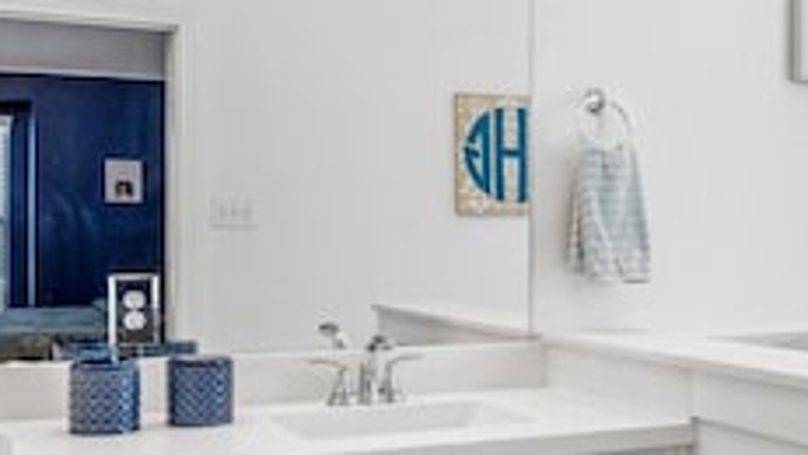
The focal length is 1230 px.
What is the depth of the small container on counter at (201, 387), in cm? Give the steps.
Endpoints: (201, 354), (201, 428)
Real span ~ 12.6 cm
Span in the image = 428 - 354 = 74 px
Distance from the camera = focal length * real span / span in the image = 1230 * 12.6 / 74 = 209.4 cm
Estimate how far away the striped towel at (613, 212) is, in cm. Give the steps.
Endpoints: (609, 142), (609, 282)
Real span ~ 28.9 cm
Span in the image = 282 - 142 = 140 px
Distance from the camera = focal length * real span / span in the image = 1230 * 28.9 / 140 = 253.9 cm
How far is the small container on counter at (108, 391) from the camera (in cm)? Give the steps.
Endpoints: (104, 355), (104, 436)
Real span ~ 13.0 cm
Span in the image = 436 - 355 = 81 px
Distance from the camera = focal length * real span / span in the image = 1230 * 13.0 / 81 = 197.4 cm
